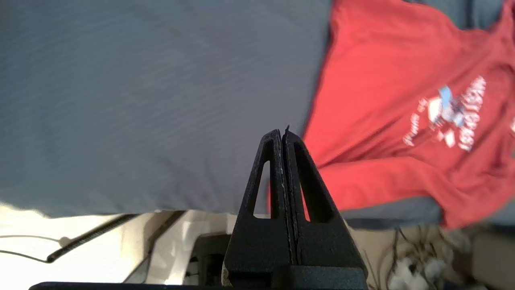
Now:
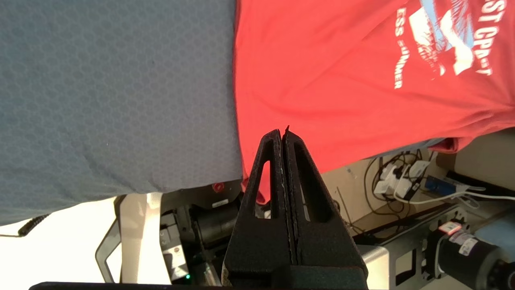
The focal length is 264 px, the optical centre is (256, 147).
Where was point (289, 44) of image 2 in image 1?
[347, 111]
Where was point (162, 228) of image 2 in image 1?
[186, 274]
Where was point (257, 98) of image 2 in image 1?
[323, 142]
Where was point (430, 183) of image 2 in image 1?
[448, 287]
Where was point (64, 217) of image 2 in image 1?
[89, 252]
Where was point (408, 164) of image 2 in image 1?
[424, 263]
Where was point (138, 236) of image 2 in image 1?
[163, 277]
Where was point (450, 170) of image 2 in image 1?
[468, 275]
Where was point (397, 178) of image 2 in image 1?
[413, 276]
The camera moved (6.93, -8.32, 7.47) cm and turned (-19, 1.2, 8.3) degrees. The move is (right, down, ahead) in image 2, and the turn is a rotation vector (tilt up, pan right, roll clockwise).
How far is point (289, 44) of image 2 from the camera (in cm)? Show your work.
In image 1: (347, 111)
Lens distortion: small
Without the rotation = (347, 111) rotated by (19, -1.2, -8.3) degrees = (338, 0)
Disparity in x = 338 - 289 = 49 px
Pixels from centre = 338 - 256 = 82 px
Depth = (focal length · move right - pixels from centre · move ahead) / disparity = (264 · 6.93 - 82 · 7.47) / 49 = (1829.52 - 612.54) / 49 = 1216.98 / 49 = 24.8 cm
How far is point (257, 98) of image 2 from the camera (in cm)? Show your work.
In image 1: (323, 142)
Lens distortion: small
Without the rotation = (323, 142) rotated by (19, -1.2, -8.3) degrees = (313, 41)
Disparity in y = 41 - 98 = -57 px
Pixels from centre = 41 - 147 = -106 px
Depth = (focal length · move down - pixels from centre · move ahead) / disparity = (264 · (-8.32) - (-106) · 7.47) / (-57) = (-2196.48 - (-791.82)) / (-57) = -1404.66 / (-57) = 24.6 cm
